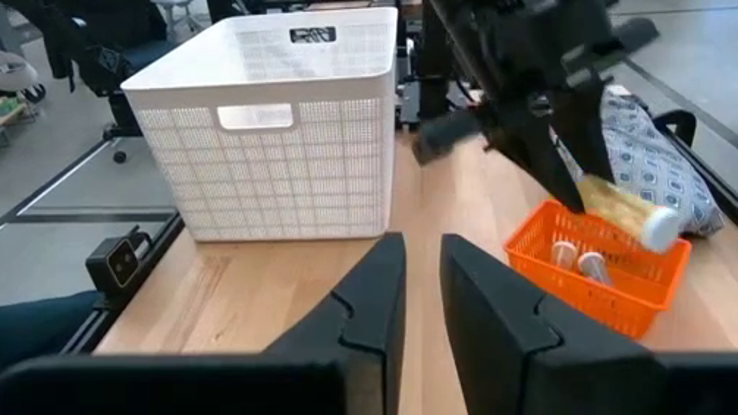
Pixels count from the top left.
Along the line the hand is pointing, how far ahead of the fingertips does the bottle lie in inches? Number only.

6.9

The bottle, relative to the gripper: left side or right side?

right

